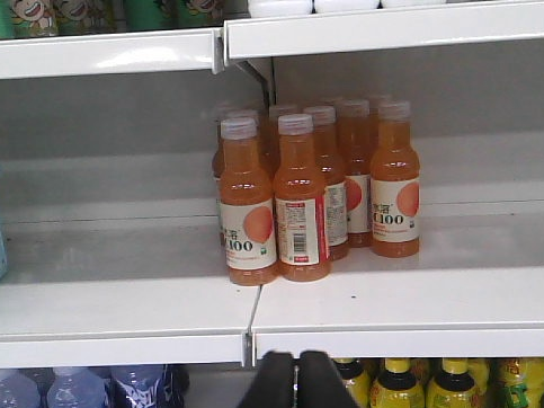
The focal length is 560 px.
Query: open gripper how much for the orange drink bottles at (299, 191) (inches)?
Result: 2.3 in
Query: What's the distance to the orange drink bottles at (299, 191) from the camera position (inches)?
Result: 25.2 in
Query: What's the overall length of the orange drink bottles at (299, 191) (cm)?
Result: 19.9 cm
